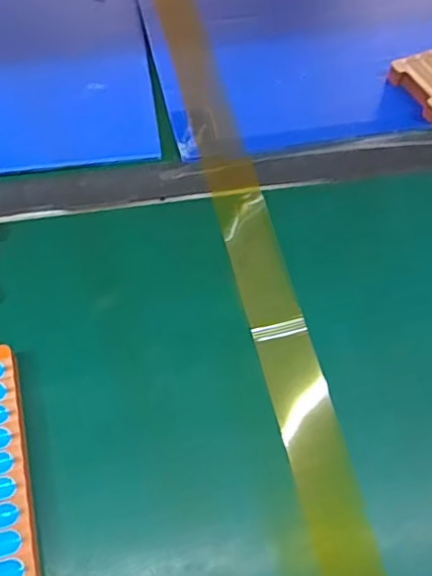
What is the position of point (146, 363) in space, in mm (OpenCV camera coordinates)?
(-48, 53, 412)

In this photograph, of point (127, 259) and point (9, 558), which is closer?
point (9, 558)

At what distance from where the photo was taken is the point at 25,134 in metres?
0.545

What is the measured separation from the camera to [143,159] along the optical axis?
0.524m

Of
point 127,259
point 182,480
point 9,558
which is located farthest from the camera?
point 127,259

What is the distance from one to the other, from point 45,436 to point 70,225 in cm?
17.2

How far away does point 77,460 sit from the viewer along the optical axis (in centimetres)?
37.7

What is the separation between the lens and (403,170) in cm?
50.6

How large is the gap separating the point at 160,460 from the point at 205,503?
0.129ft

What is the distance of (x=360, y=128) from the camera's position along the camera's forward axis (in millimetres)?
546

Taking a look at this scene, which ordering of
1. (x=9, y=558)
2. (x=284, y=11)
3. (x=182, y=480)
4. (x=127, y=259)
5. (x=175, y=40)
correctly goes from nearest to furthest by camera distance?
(x=9, y=558)
(x=182, y=480)
(x=127, y=259)
(x=175, y=40)
(x=284, y=11)

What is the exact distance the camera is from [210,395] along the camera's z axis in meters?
0.391

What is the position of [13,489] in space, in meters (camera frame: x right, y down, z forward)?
(-0.120, 0.120, 0.351)

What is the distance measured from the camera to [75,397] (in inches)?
15.81

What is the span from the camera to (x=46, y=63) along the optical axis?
59.8 centimetres

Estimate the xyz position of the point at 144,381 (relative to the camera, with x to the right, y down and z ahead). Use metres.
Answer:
(-0.049, 0.063, 0.405)

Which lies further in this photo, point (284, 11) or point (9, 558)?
point (284, 11)

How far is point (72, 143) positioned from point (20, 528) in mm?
333

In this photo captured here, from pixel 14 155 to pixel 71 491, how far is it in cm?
30.4

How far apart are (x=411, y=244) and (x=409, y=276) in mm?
27

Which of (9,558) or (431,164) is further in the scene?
(431,164)

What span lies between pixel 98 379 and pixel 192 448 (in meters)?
0.082

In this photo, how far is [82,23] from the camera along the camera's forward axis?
0.629 m
